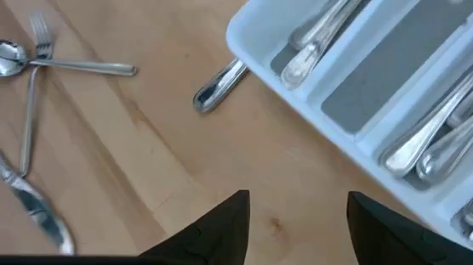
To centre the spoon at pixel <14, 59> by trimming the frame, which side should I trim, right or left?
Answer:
Right.
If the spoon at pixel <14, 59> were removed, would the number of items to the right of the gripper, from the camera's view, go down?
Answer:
No.
